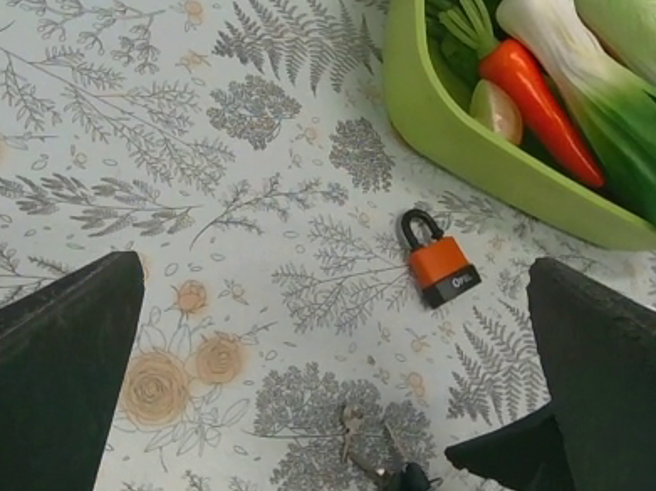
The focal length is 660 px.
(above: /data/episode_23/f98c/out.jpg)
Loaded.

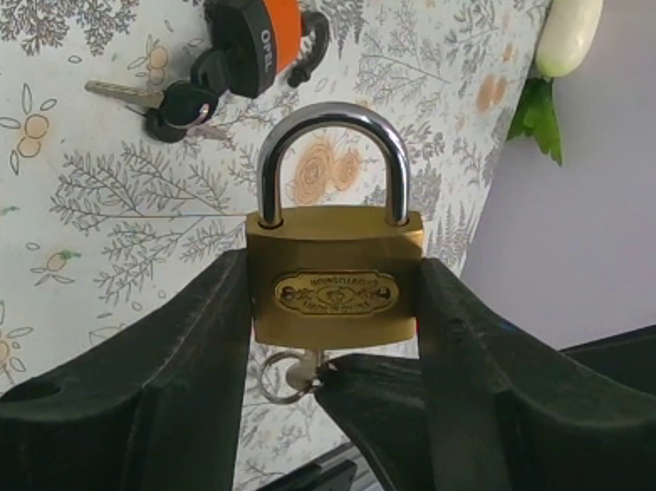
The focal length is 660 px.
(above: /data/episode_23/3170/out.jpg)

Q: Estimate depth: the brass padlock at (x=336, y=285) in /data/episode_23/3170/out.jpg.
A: 5.5 in
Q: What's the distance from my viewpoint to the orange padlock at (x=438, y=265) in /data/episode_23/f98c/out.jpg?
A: 18.5 in
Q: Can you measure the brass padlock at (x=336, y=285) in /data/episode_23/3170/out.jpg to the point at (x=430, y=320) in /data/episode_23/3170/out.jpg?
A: 1.1 in
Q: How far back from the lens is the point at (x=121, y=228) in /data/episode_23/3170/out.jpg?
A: 11.5 in
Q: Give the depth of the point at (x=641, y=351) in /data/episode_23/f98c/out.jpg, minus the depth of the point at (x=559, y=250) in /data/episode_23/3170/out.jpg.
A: -25.1 in
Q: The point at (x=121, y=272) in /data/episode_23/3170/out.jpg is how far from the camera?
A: 11.8 in
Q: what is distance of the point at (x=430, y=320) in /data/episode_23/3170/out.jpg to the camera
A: 4.6 in
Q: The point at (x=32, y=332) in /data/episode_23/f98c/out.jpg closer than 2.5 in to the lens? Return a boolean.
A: false
